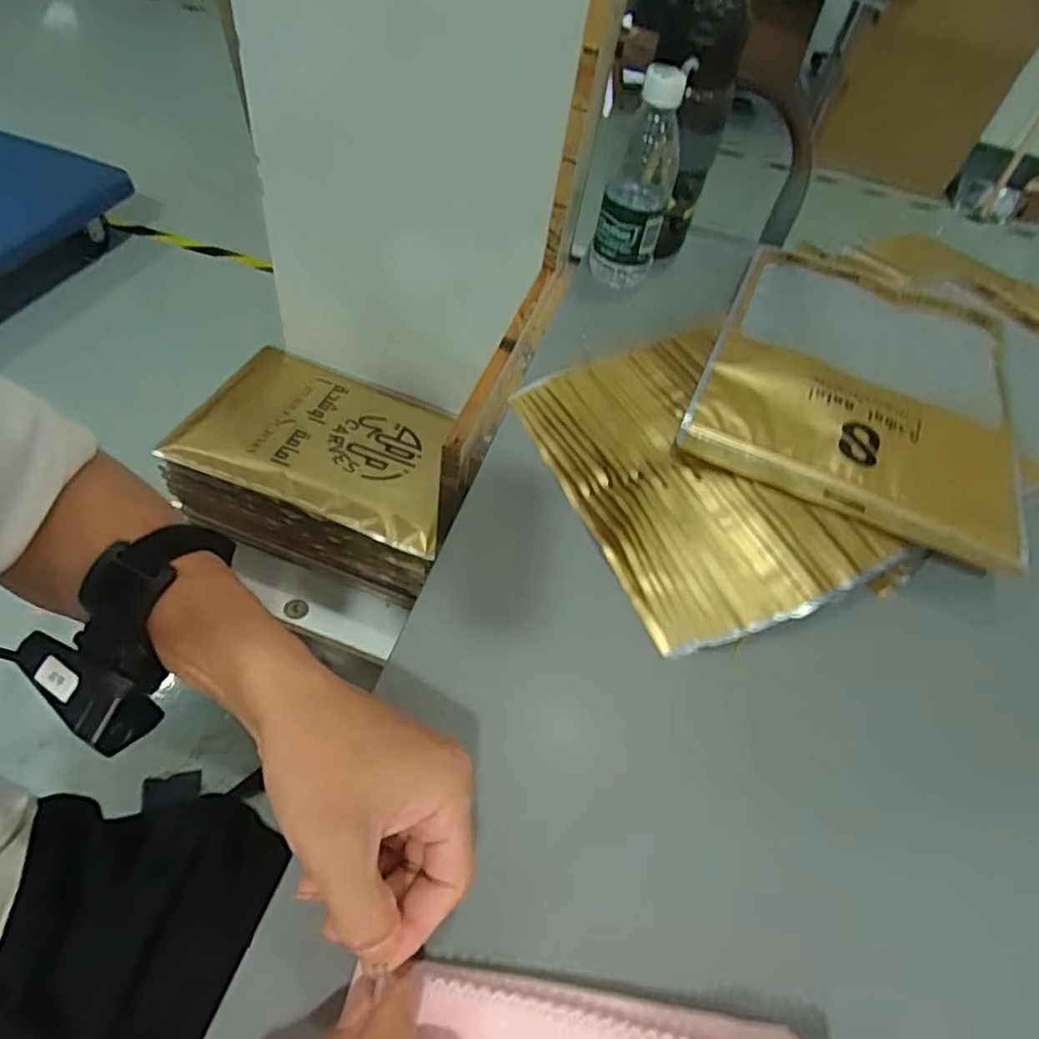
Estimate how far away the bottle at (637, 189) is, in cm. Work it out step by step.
Edges: (673, 67), (610, 286)
True span ≈ 20.5 cm
Apparent span = sqrt((673 - 610)^2 + (286 - 67)^2) = 228 px
Focal length ≈ 660 px
Depth = focal length * true span / apparent span = 660 * 20.5 / 228 = 59.3 cm
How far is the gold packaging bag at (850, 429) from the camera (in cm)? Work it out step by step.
Edges: (680, 422), (1027, 561)
True span ≈ 30.9 cm
Apparent span = sqrt((1027 - 680)^2 + (561 - 422)^2) = 374 px
Depth = focal length * true span / apparent span = 660 * 30.9 / 374 = 54.5 cm
